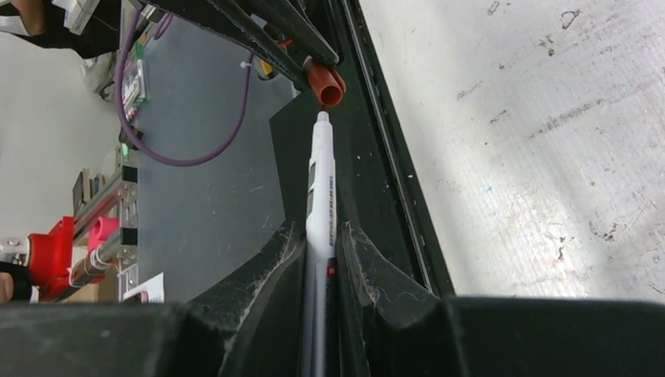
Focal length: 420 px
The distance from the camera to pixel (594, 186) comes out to 254 mm.
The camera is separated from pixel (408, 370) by 44 mm.
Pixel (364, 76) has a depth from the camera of 405 mm.
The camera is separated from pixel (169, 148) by 684 mm.
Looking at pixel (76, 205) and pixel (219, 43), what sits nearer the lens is pixel (219, 43).
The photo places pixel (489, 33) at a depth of 320 mm.
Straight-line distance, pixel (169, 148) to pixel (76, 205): 1919 mm.
